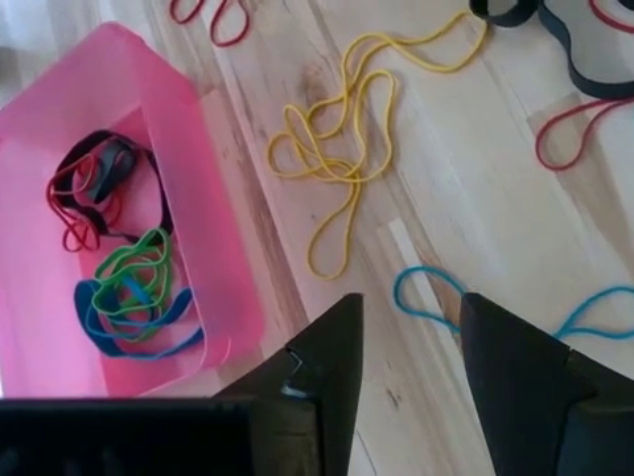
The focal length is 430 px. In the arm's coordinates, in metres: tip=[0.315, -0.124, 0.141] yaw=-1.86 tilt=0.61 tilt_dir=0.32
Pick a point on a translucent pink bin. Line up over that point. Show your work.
Translucent pink bin: pixel (111, 87)
Going straight down, the gripper lands at: (497, 309)
Error right in the picture ≈ -0.300 m
Error up in the picture ≈ 0.181 m
Picture right, in the arm's axes = (cos(yaw), sin(yaw)) = (cos(-1.86), sin(-1.86)) = (-0.285, -0.958)
Picture up, in the arm's axes = (-sin(yaw), cos(yaw)) = (0.958, -0.285)
Move = error right × picture right + error up × picture up = -0.300 × (-0.285, -0.958) + 0.181 × (0.958, -0.285) = (0.259, 0.236) m
New position = tip + move = (0.315, -0.124) + (0.259, 0.236) = (0.574, 0.112) m
Length of the move = √(0.259² + 0.236²) = 0.350 m
Lined up before the move (within 0.02 m)? 0.350 ≥ 0.02, so no
